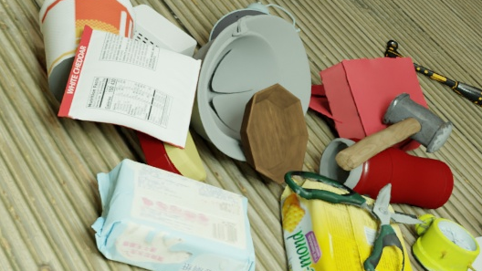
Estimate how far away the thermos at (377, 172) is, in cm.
120.3
